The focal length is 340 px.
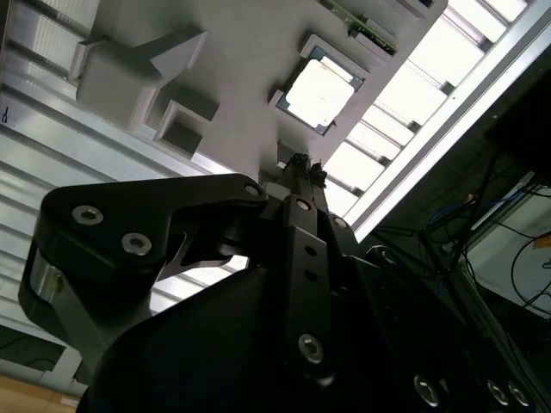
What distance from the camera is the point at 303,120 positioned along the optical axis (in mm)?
280

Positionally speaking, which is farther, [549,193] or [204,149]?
[549,193]

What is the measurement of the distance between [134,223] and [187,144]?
21.0cm

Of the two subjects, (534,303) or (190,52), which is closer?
(190,52)

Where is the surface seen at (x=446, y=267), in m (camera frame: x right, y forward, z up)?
(0.550, 1.084, -0.199)

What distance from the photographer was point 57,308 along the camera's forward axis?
0.251 ft

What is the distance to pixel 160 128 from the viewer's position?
25.8cm

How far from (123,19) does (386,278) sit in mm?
267

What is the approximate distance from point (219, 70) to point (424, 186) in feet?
3.847

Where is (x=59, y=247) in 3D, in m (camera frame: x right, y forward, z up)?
(-0.045, 0.070, -0.009)

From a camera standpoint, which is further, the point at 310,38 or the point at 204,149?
the point at 204,149

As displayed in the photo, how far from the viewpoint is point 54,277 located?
75mm

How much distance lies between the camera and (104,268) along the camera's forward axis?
2.72 inches

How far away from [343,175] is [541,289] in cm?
149.9

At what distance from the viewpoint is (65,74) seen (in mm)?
283

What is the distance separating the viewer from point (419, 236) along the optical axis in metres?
1.265

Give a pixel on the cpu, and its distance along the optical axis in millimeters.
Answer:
(320,90), 266 millimeters

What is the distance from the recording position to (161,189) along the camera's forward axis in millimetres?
96
